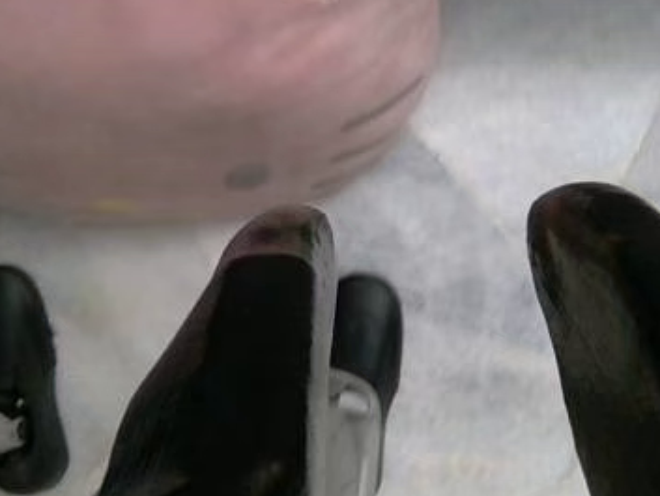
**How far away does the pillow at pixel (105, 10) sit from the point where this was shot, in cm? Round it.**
37 cm.

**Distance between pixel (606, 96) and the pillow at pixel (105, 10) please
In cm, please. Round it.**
44 cm.

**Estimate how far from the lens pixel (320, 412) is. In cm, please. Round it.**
7 cm.

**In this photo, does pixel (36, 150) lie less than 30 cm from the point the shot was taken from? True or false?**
False.

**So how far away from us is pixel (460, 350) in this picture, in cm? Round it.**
64 cm.

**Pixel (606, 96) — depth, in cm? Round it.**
64 cm.

